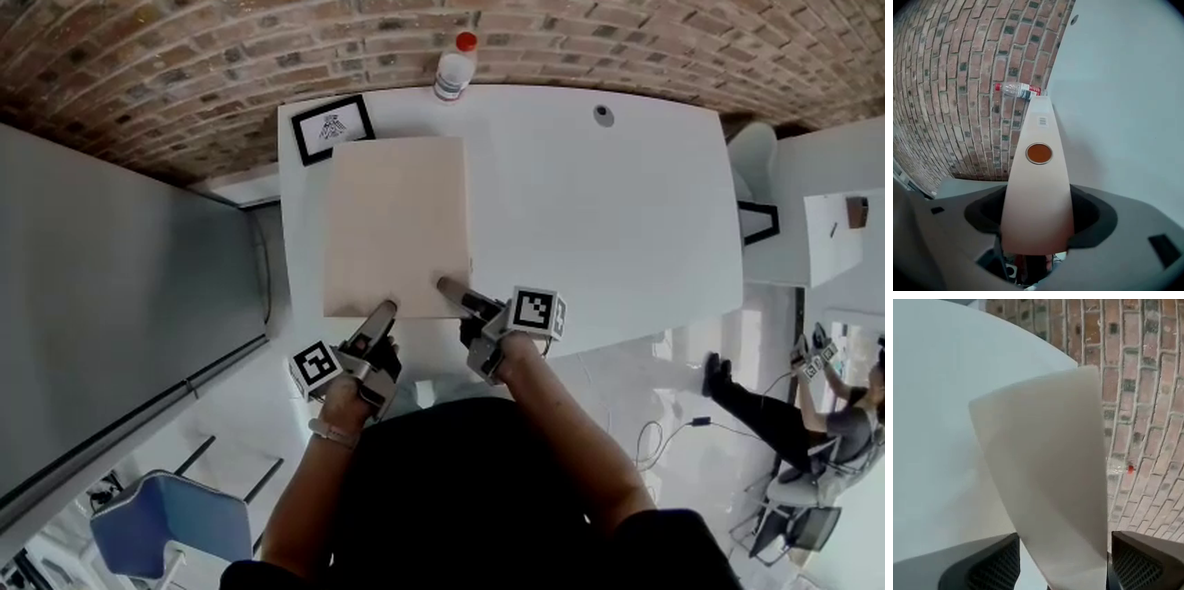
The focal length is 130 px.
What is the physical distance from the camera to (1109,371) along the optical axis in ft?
1.244

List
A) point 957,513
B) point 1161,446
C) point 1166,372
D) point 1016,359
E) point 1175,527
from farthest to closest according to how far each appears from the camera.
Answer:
point 1175,527, point 1161,446, point 1166,372, point 1016,359, point 957,513

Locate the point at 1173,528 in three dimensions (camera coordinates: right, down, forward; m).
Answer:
(0.731, 0.440, 0.414)

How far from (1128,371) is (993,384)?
412mm

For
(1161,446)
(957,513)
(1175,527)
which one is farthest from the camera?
(1175,527)

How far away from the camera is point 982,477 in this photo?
0.473ft

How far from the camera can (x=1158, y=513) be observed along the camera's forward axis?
1.450 ft

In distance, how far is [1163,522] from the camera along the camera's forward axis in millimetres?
442

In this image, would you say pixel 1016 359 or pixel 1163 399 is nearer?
pixel 1016 359

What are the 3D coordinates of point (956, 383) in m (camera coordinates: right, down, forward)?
(-0.072, -0.054, 0.112)

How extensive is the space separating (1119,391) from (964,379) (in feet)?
1.425

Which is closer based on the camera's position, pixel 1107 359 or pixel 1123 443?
pixel 1107 359

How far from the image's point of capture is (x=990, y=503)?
0.154 meters

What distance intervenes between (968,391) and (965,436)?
0.136 feet

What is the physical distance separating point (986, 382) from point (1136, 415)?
1.476ft

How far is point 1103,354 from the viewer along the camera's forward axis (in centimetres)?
36.6

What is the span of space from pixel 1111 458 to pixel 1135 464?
4.15 inches

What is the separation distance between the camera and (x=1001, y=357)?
15.0cm

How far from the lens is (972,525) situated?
0.423ft

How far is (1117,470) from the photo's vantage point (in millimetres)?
446

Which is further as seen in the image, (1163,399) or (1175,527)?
(1175,527)

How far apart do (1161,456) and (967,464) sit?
0.573 metres

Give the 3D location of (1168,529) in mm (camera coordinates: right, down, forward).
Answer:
(709, 452, 434)
